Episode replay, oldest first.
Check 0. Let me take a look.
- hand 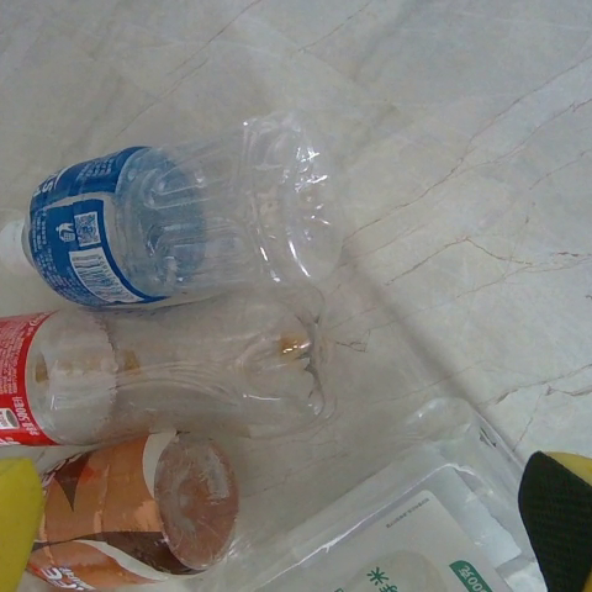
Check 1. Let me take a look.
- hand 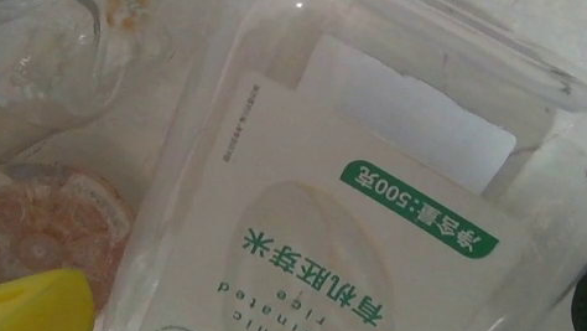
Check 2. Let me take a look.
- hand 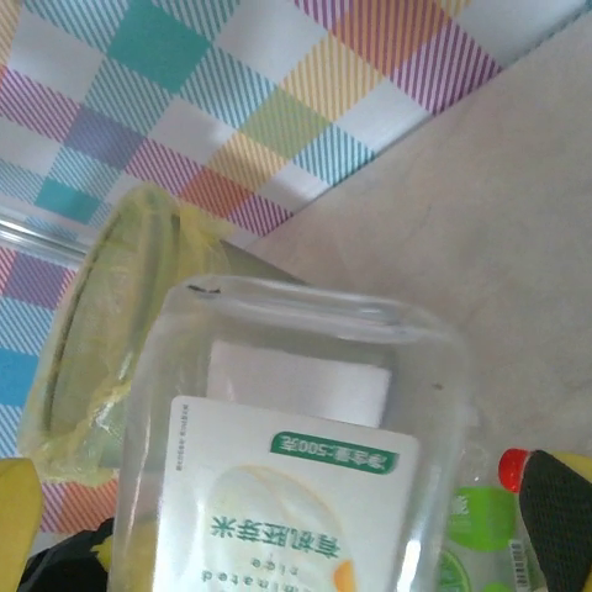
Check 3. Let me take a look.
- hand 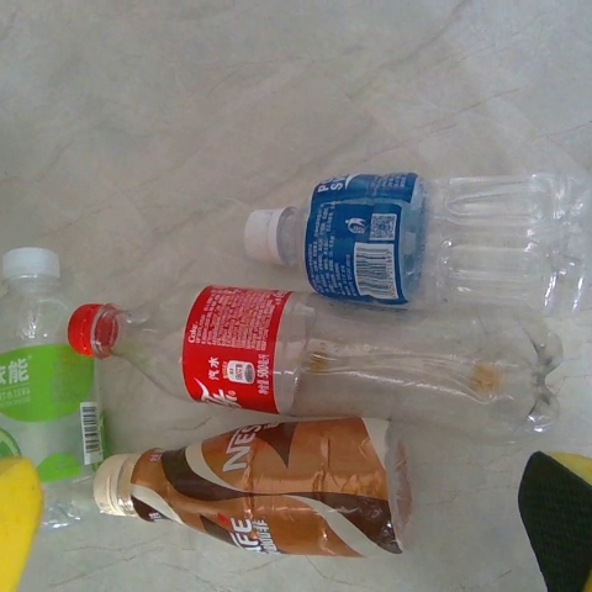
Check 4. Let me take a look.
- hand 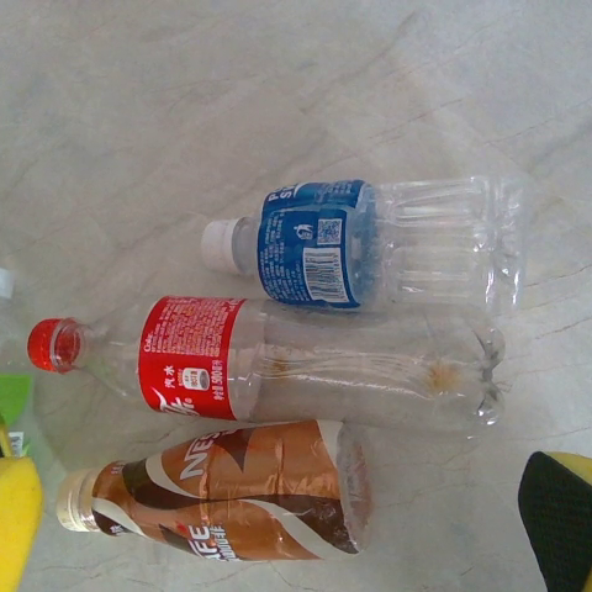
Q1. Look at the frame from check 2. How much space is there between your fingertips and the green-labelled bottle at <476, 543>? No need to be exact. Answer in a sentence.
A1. The green-labelled bottle at <476, 543> sits 30 cm from the gripper's fingertips.

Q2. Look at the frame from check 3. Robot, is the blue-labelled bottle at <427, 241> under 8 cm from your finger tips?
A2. no

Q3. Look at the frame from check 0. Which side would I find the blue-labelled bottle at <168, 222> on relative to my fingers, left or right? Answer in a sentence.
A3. To line up with the blue-labelled bottle at <168, 222>, the gripper must shift left.

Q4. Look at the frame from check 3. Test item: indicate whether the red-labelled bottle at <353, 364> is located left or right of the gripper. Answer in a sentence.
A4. In the photo, the red-labelled bottle at <353, 364> is found to the right of the gripper.

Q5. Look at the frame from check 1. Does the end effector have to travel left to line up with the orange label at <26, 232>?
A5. yes

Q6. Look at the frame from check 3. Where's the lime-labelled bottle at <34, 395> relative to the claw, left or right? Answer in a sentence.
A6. Horizontally, the lime-labelled bottle at <34, 395> is offset from the gripper to the left.

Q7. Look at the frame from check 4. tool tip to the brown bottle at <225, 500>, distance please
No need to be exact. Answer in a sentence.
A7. The Euclidean distance from the gripper fingertips to the brown bottle at <225, 500> is 13 cm.

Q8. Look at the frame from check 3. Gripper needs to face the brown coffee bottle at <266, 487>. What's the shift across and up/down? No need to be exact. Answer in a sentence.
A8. Centering the claw on the brown coffee bottle at <266, 487> means moving it 0 cm to the left and 9 cm down.

